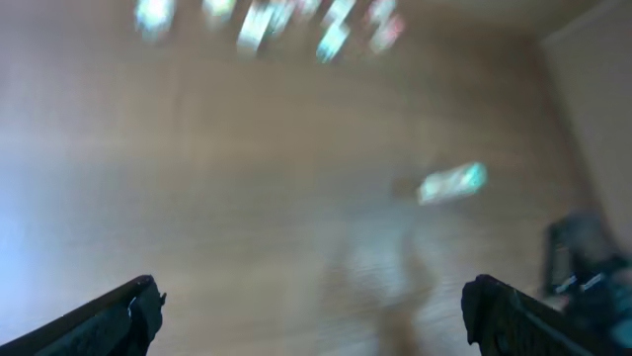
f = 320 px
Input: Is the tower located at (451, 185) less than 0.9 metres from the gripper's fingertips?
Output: Yes.
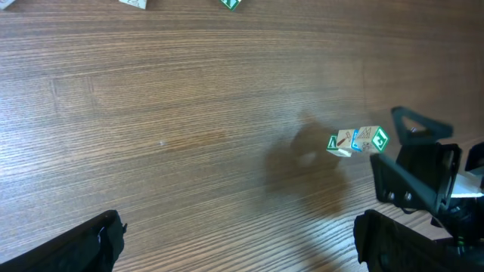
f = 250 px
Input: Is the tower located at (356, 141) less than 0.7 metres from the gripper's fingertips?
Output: Yes.
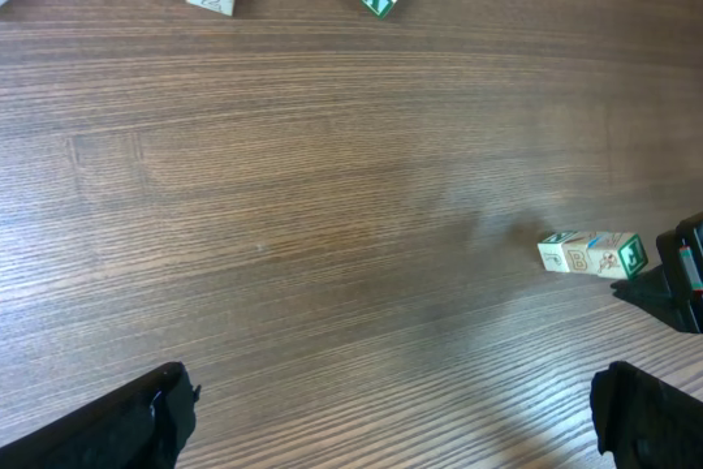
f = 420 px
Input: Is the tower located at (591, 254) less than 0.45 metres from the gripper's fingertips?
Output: Yes.
